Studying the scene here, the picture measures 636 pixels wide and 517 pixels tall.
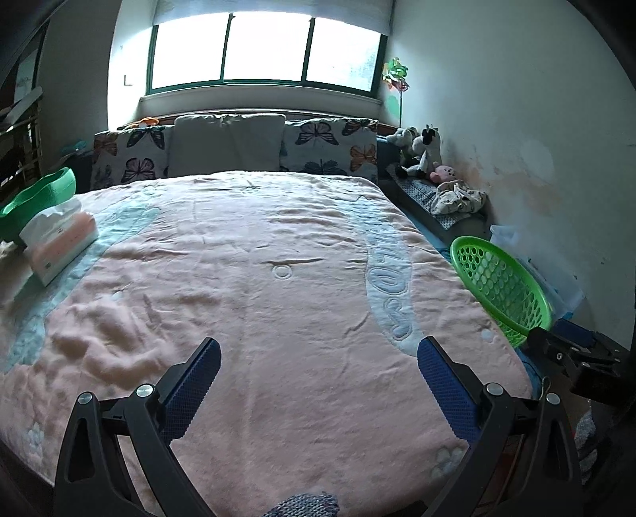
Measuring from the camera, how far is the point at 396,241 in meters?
0.415

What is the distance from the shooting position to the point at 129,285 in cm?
25.1

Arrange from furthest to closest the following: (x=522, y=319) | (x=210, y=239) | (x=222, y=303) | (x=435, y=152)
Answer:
(x=435, y=152)
(x=522, y=319)
(x=210, y=239)
(x=222, y=303)

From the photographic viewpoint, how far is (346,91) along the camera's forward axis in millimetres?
1745

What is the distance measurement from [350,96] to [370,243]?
1.909m

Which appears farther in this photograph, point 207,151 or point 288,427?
point 207,151

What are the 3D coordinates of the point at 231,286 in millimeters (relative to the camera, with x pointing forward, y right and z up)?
(276, -101, -19)

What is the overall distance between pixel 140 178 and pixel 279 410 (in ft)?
4.158

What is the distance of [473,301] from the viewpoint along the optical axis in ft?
1.016

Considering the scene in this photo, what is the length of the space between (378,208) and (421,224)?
0.818 metres

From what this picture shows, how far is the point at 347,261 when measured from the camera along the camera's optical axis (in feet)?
1.137

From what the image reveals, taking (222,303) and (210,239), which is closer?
(222,303)

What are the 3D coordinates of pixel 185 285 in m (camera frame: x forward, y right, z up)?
(0.267, -0.159, -0.018)

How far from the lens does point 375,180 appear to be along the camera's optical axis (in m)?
1.330

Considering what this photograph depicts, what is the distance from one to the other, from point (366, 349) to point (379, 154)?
1409mm

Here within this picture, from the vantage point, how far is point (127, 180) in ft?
2.914

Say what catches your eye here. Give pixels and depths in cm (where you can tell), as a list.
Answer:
- tissue pack (60, 243)
- bed (278, 302): 27.0 cm
- green tub (36, 199)

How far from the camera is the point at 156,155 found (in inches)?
36.67
